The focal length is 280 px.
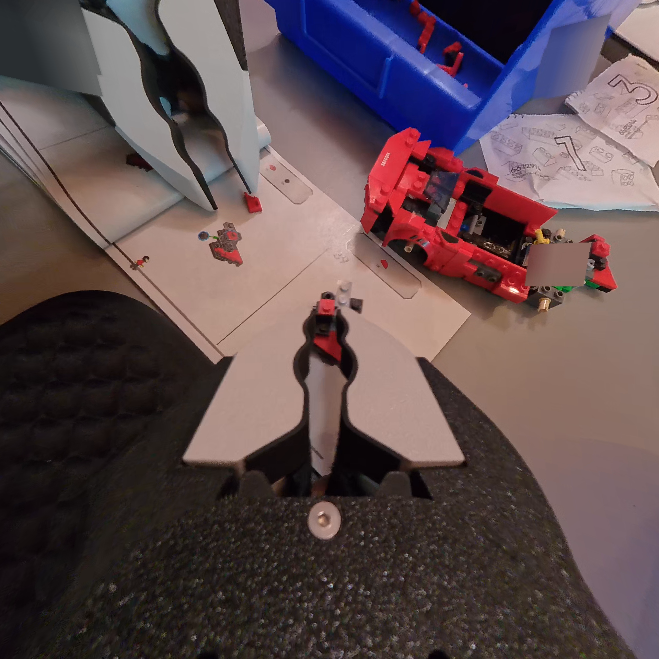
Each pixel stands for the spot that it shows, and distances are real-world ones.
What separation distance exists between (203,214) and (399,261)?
0.128m

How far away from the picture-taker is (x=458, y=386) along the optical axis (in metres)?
0.158

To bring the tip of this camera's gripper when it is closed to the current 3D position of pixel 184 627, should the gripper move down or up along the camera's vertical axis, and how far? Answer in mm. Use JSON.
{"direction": "down", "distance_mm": 51}

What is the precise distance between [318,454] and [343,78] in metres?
0.262

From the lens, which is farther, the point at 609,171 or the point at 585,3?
the point at 609,171

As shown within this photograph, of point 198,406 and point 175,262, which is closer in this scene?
point 198,406

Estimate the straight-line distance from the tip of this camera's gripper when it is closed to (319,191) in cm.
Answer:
9.6

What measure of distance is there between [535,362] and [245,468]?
177 millimetres

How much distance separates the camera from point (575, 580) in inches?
1.82

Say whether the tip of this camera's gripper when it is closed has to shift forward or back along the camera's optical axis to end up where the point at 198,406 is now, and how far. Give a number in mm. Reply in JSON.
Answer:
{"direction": "back", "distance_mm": 68}

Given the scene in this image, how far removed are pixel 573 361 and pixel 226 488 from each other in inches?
8.01

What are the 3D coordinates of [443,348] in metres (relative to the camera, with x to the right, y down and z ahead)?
(0.067, 0.011, 0.164)

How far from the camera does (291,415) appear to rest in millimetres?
74

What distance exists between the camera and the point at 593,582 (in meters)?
0.135

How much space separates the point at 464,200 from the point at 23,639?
0.287 m

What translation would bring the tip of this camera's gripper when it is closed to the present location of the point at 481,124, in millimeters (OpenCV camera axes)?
(101, -125, 38)

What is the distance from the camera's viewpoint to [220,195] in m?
0.181

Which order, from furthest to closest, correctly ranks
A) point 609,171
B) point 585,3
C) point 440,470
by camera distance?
point 609,171 → point 585,3 → point 440,470

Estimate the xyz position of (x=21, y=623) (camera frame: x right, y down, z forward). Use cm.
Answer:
(-11.0, 10.5, 9.9)

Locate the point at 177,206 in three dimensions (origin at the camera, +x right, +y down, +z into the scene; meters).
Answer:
(-0.096, -0.078, 0.175)

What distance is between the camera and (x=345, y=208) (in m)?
0.187

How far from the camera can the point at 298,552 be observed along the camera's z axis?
0.150 feet

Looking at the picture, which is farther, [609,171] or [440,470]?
[609,171]

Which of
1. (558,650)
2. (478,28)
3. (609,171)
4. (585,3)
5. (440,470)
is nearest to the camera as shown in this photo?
(558,650)

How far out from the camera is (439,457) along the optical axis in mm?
64

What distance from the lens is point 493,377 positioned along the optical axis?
0.529ft

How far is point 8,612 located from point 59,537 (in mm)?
25
